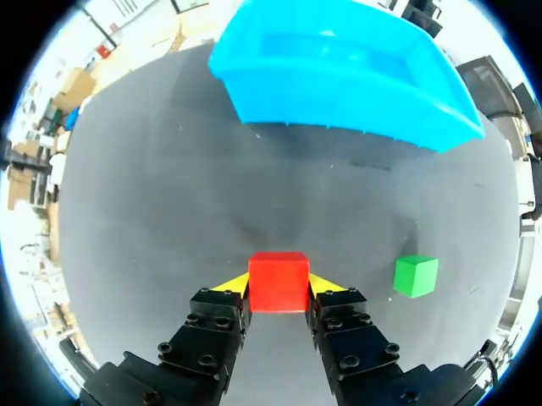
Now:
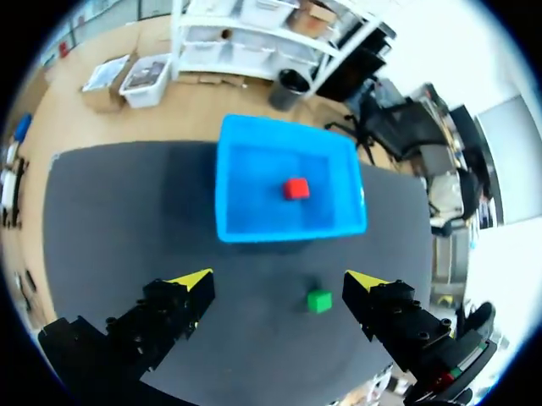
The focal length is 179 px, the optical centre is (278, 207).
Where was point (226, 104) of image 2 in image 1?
hidden
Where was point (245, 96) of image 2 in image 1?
hidden
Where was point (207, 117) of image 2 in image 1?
hidden
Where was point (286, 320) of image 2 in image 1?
hidden
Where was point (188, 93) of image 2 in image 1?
hidden
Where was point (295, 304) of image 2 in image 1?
[371, 276]
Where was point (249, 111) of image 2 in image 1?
hidden
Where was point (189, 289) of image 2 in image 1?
on the gripper
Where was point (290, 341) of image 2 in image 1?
hidden
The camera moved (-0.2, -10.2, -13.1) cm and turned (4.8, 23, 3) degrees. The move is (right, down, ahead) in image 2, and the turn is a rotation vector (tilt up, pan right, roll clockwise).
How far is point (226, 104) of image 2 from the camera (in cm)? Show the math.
Match in image 1: hidden, so can't triangulate
Depth ≈ 108.5 cm
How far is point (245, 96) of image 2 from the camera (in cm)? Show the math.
Match in image 1: hidden, so can't triangulate
Depth ≈ 115.0 cm
